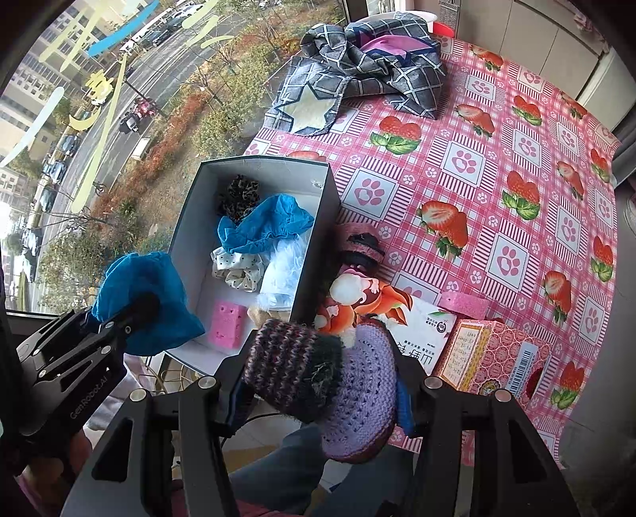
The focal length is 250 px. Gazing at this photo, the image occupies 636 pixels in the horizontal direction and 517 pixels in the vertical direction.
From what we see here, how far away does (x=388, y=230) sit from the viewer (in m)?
0.34

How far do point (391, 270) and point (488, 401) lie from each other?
277 millimetres

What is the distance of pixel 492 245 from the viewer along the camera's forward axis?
0.30 metres

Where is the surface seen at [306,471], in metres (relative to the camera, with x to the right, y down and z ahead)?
(-0.028, 0.394, 0.365)

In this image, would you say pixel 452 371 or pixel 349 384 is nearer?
pixel 349 384

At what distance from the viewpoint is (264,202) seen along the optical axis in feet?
1.06

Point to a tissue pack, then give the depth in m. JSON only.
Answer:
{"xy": [402, 314], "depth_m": 0.257}

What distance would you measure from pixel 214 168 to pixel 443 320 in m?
0.38

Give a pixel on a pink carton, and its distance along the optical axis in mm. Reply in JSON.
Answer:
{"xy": [493, 358], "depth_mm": 155}

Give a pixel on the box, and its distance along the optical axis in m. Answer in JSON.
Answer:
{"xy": [191, 223], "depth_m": 0.328}

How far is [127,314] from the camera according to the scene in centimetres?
12.1

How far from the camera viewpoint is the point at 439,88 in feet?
1.05

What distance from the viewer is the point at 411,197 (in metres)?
0.34

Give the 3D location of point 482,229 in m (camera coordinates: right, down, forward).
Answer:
(0.244, -0.065, 0.309)

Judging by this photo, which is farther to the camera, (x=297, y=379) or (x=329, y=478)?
(x=329, y=478)

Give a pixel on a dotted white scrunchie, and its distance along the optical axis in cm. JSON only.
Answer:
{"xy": [235, 271], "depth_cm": 35.1}

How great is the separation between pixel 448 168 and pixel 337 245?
8.98 inches

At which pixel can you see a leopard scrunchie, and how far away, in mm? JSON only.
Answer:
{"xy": [239, 195], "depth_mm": 359}

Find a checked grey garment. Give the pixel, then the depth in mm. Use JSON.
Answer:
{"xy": [358, 76], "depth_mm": 350}

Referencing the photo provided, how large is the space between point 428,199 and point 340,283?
0.633 ft

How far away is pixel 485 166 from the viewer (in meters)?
0.32

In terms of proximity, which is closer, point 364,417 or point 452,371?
point 364,417

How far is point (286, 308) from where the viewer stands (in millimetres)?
295
